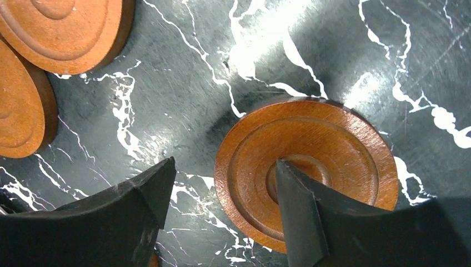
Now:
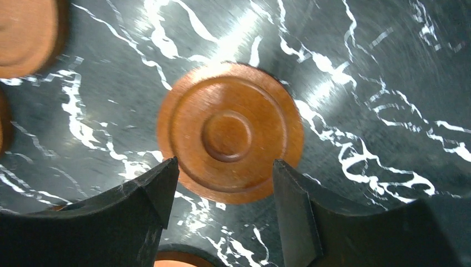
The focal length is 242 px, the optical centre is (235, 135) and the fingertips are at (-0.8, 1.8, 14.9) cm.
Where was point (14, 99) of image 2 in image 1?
[62, 93]
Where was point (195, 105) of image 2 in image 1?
[268, 142]
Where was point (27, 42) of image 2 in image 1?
[85, 37]
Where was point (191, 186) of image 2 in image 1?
[242, 226]
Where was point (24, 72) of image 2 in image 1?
[77, 69]
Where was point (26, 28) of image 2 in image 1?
[86, 20]
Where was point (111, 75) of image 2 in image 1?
[171, 86]
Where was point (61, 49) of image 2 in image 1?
[121, 50]
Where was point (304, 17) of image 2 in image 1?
[435, 59]
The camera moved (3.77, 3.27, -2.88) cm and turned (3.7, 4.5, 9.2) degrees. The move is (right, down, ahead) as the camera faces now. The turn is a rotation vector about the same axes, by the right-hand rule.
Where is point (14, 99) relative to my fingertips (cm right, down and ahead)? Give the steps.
Same point in image 1: (62, 93)
Lens distortion: small
Without the rotation = (62, 93) rotated by (-3.7, -4.5, -9.2) degrees = (29, 138)
Disparity in y = 138 - 99 = 39 px
Pixels from centre = 138 - 135 = 3 px
Depth = (focal length * move down - pixels from centre * move ahead) / disparity = (242 * 3.27 - 3 * (-2.88)) / 39 = (791.34 - (-8.64)) / 39 = 799.98 / 39 = 20.5 cm
Right of the camera ≈ -19.0 cm
Down from the camera ≈ -3.1 cm
From the fingertips = (right, down, depth) - fingertips = (-19.0, -3.1, 20.5) - (-0.8, 1.8, 14.9) = (-18.2, -4.9, 5.6) cm
Between the fingers? no
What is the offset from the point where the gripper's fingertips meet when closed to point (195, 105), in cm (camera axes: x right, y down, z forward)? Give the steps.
Same point in image 1: (268, 142)
Lens distortion: small
Without the rotation = (268, 142) rotated by (-3.7, -4.5, -9.2) degrees = (251, 154)
Disparity in x = 251 - 195 = 56 px
Pixels from centre = 251 - 235 = 16 px
Depth = (focal length * move right - pixels from centre * move ahead) / disparity = (242 * 3.77 - 16 * (-2.88)) / 56 = (912.34 - (-46.08)) / 56 = 958.42 / 56 = 17.1 cm
Right of the camera = (x - centre x) * depth / focal length = (195 - 235) * 17.1 / 242 = -2.8 cm
Down from the camera = (y - centre y) * depth / focal length = (105 - 135) * 17.1 / 242 = -2.1 cm
From the fingertips = (right, down, depth) - fingertips = (-2.8, -2.1, 17.1) - (-0.8, 1.8, 14.9) = (-2.0, -3.9, 2.2) cm
Between the fingers? no
